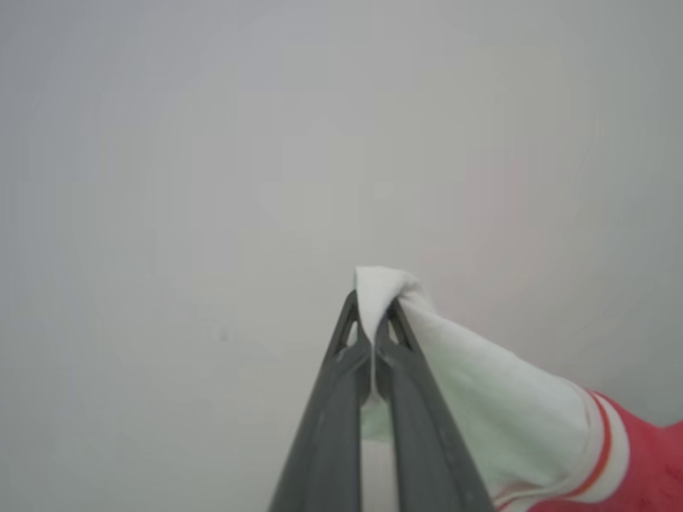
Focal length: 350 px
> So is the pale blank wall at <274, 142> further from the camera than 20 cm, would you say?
Yes
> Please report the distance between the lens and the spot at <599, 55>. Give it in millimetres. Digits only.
341
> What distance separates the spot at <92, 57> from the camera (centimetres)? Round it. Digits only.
30
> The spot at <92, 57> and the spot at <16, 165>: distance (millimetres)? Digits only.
116
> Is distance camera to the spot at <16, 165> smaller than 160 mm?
No
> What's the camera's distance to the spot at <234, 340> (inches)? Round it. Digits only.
15
